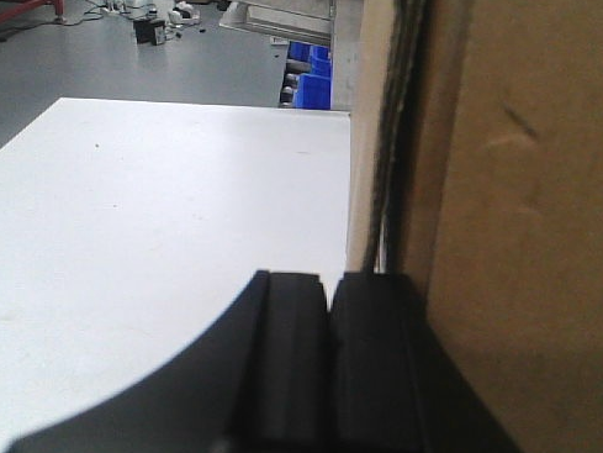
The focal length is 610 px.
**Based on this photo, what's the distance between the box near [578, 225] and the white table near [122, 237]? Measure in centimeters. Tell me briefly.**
That's roughly 43.5 cm.

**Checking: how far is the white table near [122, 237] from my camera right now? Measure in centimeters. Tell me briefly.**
The white table near [122, 237] sits about 49.2 cm away.

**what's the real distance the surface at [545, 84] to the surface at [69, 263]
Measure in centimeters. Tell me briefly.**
~42.9 cm

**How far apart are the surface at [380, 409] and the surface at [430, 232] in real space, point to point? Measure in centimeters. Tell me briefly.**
Close to 3.6 cm.

